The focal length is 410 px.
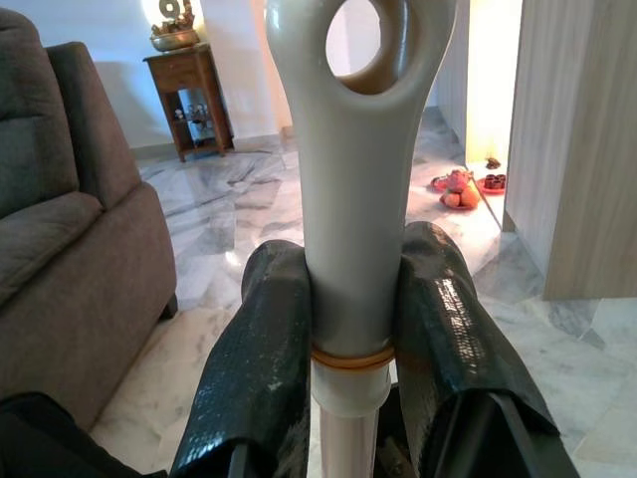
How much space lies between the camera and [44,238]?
0.820 metres

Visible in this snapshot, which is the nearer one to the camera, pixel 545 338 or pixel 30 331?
pixel 30 331

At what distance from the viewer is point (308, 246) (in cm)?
8.2

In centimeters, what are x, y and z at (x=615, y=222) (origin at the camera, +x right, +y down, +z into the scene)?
(74.5, -3.6, 103.1)

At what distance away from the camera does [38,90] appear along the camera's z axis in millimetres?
856

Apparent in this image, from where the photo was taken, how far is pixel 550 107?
3.321ft

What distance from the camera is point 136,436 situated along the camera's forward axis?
0.915 meters

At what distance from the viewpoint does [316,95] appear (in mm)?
64

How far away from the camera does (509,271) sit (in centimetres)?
124.4

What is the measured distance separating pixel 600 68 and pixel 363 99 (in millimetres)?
1058

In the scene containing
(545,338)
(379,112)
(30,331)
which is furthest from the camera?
(545,338)

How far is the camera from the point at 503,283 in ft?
3.920

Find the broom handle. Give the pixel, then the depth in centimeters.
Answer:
(348, 179), 7.0 centimeters

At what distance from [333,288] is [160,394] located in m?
1.062

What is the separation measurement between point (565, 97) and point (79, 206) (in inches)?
44.51

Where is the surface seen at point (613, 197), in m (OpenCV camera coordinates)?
(0.718, -0.096, 1.000)

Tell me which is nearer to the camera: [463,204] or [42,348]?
[42,348]

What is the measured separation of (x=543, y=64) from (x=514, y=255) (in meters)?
0.573
